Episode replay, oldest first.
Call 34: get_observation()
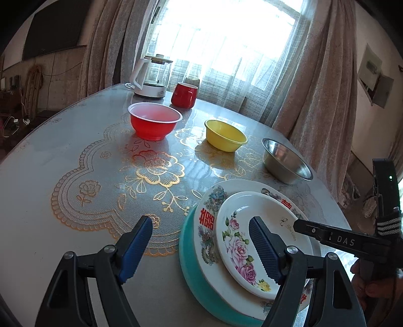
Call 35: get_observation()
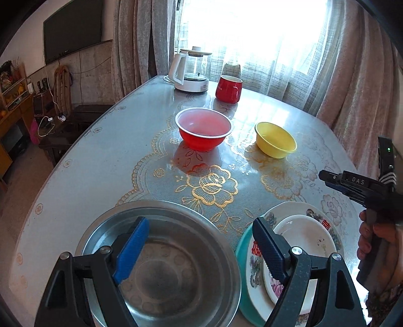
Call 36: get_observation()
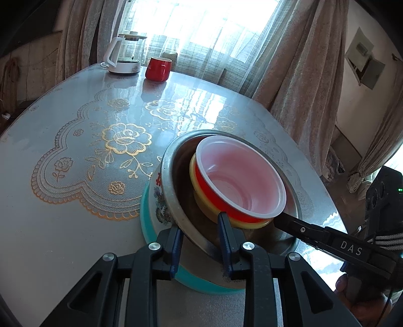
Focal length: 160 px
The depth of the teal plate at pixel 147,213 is 14.3 centimeters.
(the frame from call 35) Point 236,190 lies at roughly 26.2 centimeters from the camera.
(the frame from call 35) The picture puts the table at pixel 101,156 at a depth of 26.8 centimeters.
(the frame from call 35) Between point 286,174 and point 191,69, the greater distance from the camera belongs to point 191,69.
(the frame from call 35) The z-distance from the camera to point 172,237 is 18.1 centimeters.
